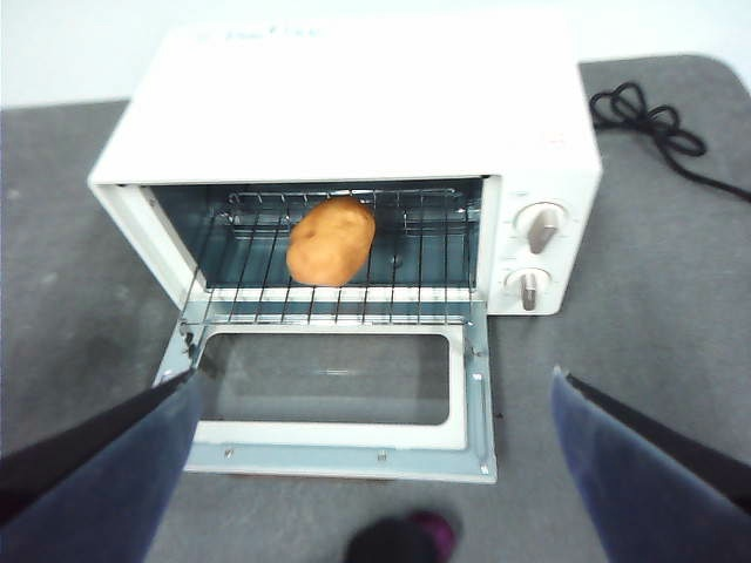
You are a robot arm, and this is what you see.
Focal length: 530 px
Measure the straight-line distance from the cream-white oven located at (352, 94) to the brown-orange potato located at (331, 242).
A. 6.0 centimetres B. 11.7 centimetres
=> B
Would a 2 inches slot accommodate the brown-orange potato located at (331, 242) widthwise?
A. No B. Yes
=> A
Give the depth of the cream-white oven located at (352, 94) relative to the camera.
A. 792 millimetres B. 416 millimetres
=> B
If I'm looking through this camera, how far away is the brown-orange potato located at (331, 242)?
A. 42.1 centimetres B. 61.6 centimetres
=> A
